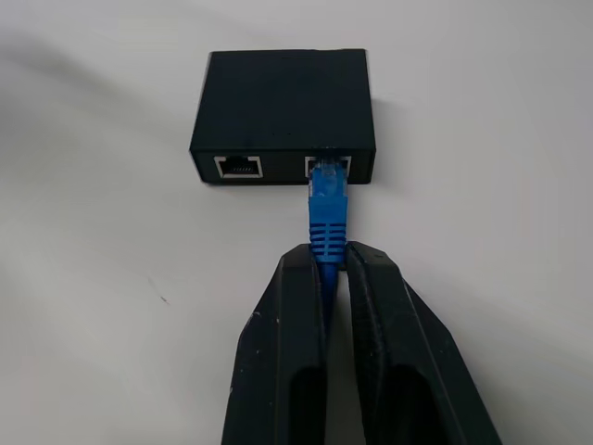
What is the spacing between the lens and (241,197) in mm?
122

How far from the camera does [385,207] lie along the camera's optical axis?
0.396ft

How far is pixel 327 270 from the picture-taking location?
0.307 feet

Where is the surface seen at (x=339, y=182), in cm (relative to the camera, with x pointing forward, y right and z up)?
(10.9, 1.4, 1.2)

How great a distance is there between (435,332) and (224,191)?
0.268 ft

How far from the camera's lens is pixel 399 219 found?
119 millimetres

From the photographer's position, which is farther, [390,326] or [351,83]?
[351,83]

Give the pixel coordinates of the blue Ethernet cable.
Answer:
[328,209]

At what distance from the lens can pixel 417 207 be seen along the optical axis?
0.399 feet

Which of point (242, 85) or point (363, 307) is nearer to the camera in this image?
point (363, 307)

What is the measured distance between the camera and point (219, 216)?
0.119 meters

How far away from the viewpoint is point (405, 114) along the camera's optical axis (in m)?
0.141

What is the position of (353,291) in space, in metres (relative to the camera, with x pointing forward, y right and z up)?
(0.079, 0.013, -0.015)

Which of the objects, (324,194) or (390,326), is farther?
(324,194)

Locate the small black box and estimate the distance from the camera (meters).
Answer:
(283, 111), 0.115 meters

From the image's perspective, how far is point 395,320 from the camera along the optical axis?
2.53 inches

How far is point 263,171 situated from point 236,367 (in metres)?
0.069

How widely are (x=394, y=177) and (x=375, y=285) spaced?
0.213 feet

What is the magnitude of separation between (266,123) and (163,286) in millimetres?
57
